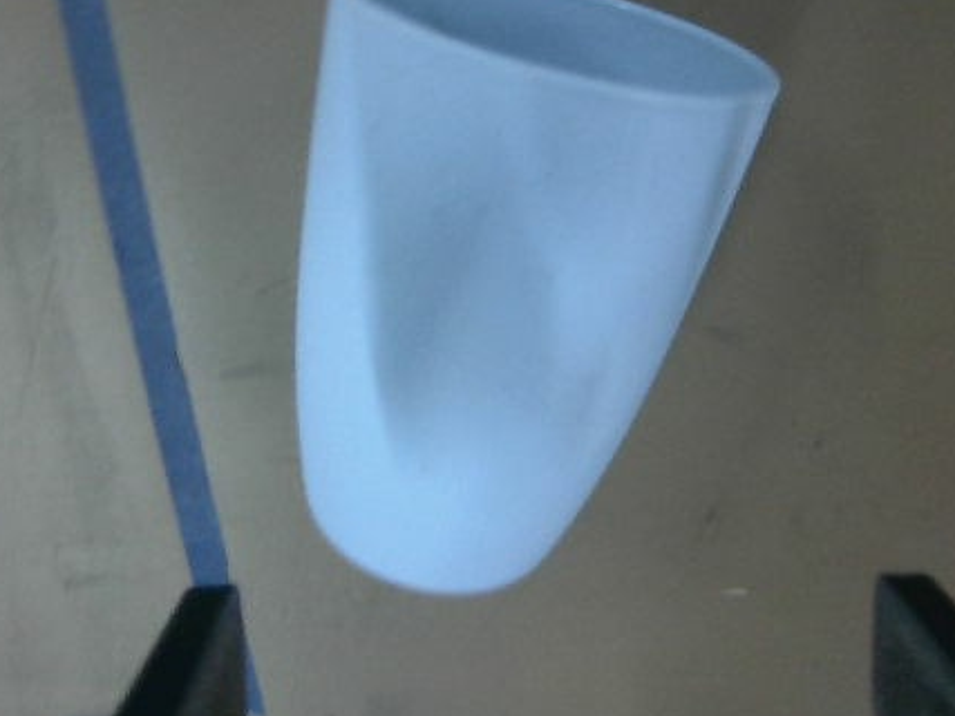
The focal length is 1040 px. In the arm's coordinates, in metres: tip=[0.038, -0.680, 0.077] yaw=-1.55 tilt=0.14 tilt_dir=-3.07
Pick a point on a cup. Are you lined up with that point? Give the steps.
Cup: pixel (513, 271)
Spot straight below the gripper: (535, 475)
Gap right in the picture ≈ -0.004 m
Gap up in the picture ≈ 0.044 m
Picture right, in the arm's axes = (cos(yaw), sin(yaw)) = (cos(-1.55), sin(-1.55)) = (0.021, -1.000)
Picture up, in the arm's axes = (-sin(yaw), cos(yaw)) = (1.000, 0.021)
Move = gap right * picture right + gap up * picture up = -0.004 * (0.021, -1.000) + 0.044 * (1.000, 0.021) = (0.044, 0.005) m
New position = tip + move = (0.038, -0.680) + (0.044, 0.005) = (0.082, -0.675) m
Distance to move = sqrt(0.044^2 + 0.005^2) = 0.044 m
Lined up (within 0.02 m)? 0.044 >= 0.02, so no
